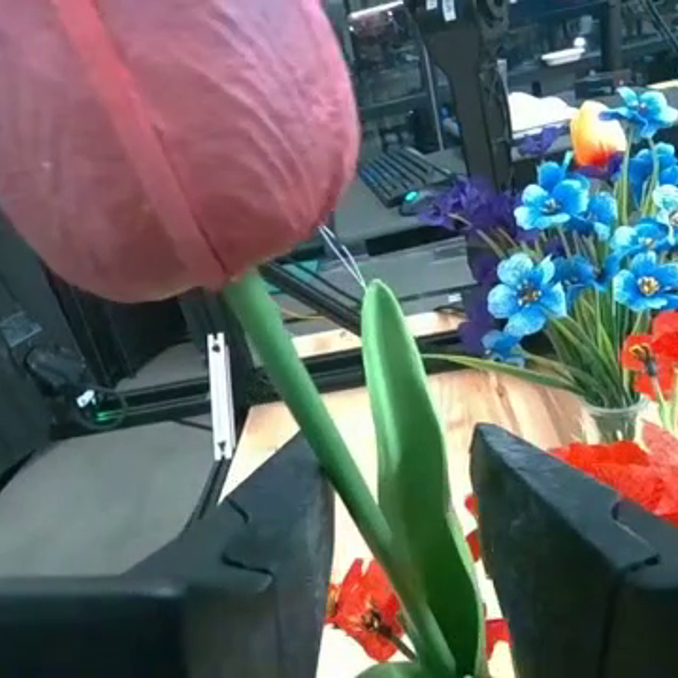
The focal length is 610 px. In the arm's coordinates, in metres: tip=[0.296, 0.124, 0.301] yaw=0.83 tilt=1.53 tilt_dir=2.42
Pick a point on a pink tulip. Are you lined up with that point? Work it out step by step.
Pink tulip: pixel (159, 130)
Spot straight below the gripper: (413, 443)
Gap right in the image ≈ -0.018 m
Gap up in the image ≈ -0.017 m, ignoring height (the point only appears above the landing spot because of the viewpoint)
Image right, in the arm's axes = (cos(yaw), sin(yaw)) = (cos(0.83), sin(0.83)) = (0.675, 0.738)
Image up, in the arm's axes = (-sin(yaw), cos(yaw)) = (-0.738, 0.675)
Move = gap right × image right + gap up × image up = -0.018 × (0.675, 0.738) + (-0.017) × (-0.738, 0.675) = (0.000, -0.025) m
Goal = tip + move = (0.296, 0.124) + (0.000, -0.025) = (0.296, 0.099) m
Length of the move = √(0.000² + (-0.025)²) = 0.025 m
Lined up (within 0.02 m)? 0.025 ≥ 0.02, so no
